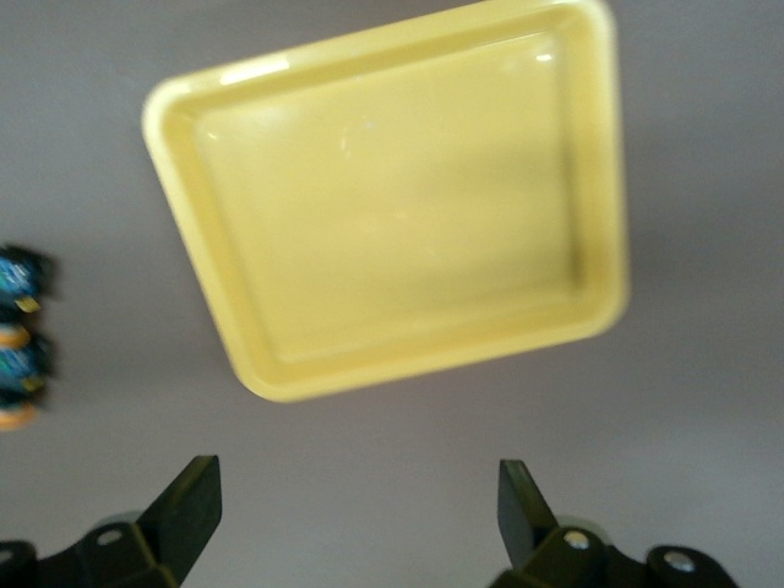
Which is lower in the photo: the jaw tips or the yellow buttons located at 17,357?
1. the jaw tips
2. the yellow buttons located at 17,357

1

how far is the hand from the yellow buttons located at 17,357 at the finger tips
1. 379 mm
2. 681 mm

1

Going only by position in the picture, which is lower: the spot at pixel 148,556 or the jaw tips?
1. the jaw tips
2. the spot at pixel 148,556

2

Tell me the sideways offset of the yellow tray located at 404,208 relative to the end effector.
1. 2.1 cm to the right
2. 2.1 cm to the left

1

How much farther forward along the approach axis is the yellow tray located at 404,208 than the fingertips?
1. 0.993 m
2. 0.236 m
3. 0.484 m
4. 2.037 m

2

